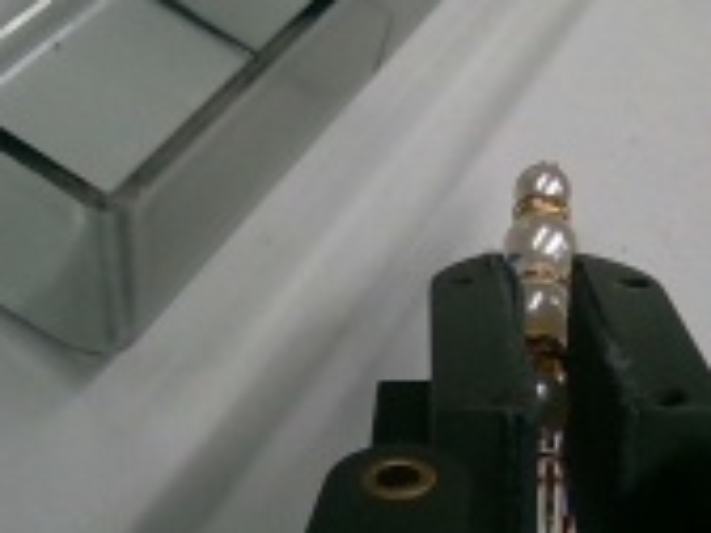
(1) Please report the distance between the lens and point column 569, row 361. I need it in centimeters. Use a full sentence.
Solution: Along the camera's viewing axis, point column 569, row 361 is 9.5 cm out.
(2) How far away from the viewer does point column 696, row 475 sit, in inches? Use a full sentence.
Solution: From where the picture was taken, point column 696, row 475 is about 2.9 in away.
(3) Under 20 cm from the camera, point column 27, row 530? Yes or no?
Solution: Yes
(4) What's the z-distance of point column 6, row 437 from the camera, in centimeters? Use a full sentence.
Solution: The depth of point column 6, row 437 is 12.6 cm.
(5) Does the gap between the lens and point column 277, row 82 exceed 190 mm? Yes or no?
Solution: No
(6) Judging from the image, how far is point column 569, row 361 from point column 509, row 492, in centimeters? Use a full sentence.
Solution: As the crow flies, point column 569, row 361 to point column 509, row 492 is 2.2 cm.
